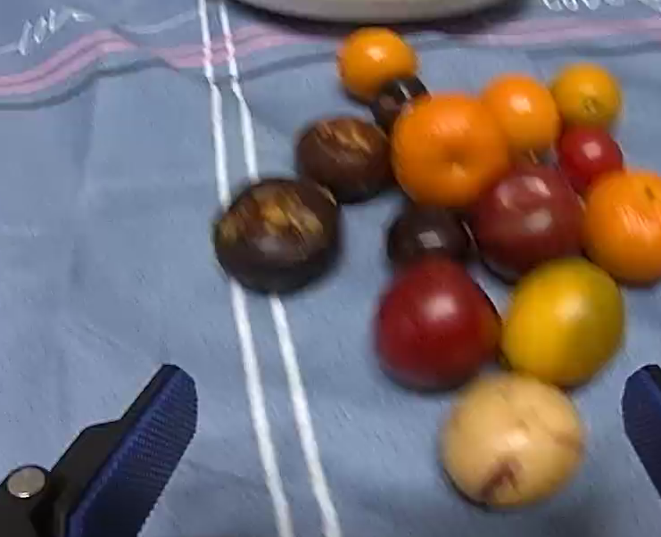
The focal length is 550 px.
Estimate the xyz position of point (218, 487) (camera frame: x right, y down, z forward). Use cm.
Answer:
(-3.5, 6.5, 15.2)

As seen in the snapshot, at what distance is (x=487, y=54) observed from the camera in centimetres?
26.9

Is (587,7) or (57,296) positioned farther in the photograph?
(587,7)

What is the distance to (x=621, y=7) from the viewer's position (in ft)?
1.016

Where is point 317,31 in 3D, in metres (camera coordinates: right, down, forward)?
(-0.010, -0.131, 0.287)

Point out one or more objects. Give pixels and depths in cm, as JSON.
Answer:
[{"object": "pale fruit", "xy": [511, 437], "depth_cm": 13.3}, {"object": "yellow-green fruit", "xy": [562, 318], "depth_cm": 14.7}]

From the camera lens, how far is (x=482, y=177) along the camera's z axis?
192 mm

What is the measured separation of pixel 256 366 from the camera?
0.178 metres

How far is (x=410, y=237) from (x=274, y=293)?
0.052 m

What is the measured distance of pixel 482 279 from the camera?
0.632 feet

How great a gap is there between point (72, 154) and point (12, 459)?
0.145m

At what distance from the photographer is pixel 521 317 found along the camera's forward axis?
154 millimetres

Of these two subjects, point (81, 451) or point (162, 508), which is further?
point (162, 508)

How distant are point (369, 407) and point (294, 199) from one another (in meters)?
0.075

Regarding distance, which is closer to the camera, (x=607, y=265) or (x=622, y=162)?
(x=607, y=265)

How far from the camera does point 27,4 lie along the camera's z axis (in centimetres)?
34.2

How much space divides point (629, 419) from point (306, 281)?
0.116 meters

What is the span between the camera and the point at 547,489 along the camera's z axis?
0.133 metres
